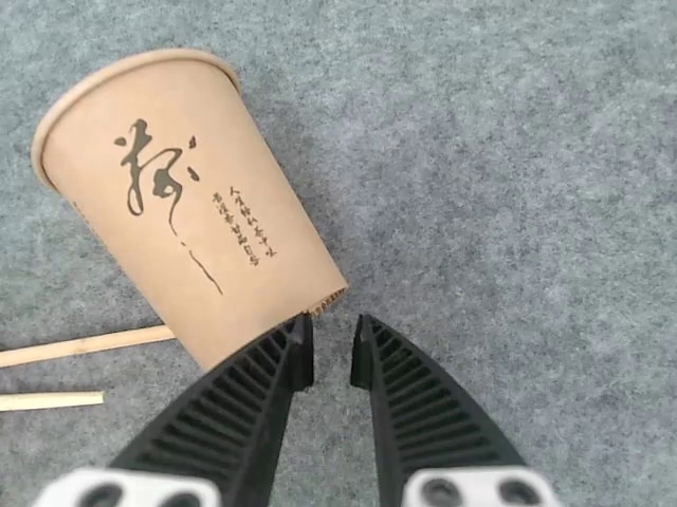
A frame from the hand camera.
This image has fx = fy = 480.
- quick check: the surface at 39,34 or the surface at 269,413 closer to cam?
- The surface at 269,413
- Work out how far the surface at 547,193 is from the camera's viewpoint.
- 19.4 centimetres
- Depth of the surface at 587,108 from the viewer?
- 20.4 centimetres
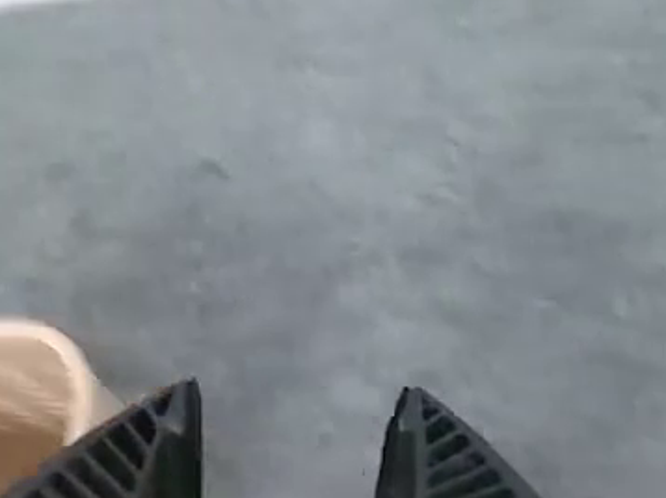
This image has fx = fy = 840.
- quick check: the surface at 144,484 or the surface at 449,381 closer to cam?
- The surface at 144,484
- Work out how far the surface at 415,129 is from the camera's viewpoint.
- 34.9 centimetres
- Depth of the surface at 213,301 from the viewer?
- 32.3 centimetres
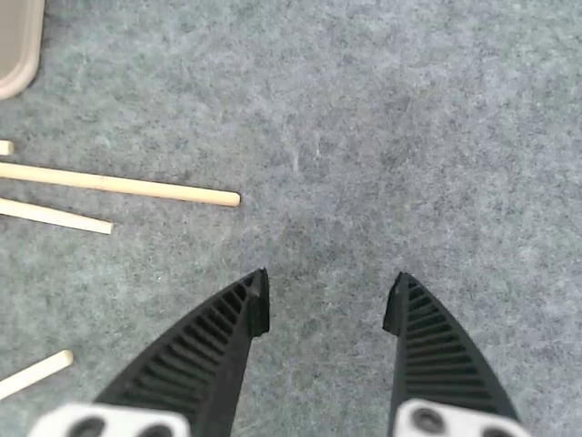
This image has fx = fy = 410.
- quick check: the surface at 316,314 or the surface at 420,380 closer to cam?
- The surface at 420,380
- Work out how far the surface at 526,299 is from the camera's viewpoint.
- 17.1 centimetres
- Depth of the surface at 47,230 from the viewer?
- 15.7 centimetres
